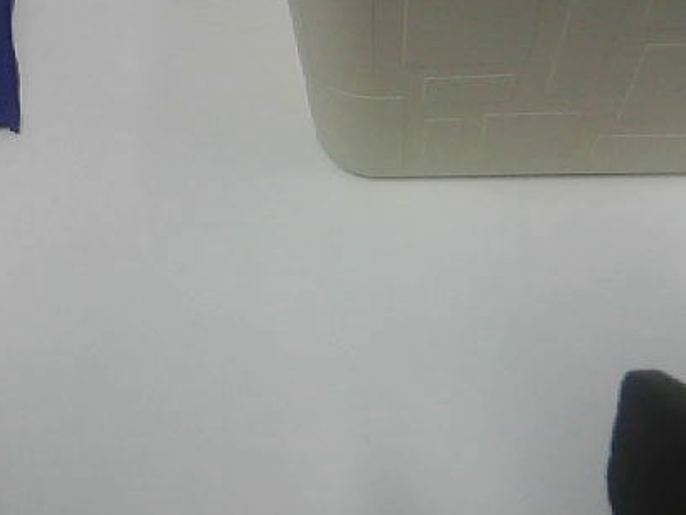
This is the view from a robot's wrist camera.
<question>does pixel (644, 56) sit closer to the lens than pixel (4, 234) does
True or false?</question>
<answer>True.</answer>
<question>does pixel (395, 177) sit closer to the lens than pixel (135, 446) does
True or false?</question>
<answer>False.</answer>
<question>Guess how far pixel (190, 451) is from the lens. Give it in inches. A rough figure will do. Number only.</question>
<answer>13</answer>
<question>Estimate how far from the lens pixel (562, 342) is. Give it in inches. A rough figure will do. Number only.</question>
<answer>14</answer>
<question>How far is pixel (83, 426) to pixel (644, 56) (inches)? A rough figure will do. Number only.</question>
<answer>10</answer>
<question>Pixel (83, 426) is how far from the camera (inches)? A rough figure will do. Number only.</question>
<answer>13</answer>
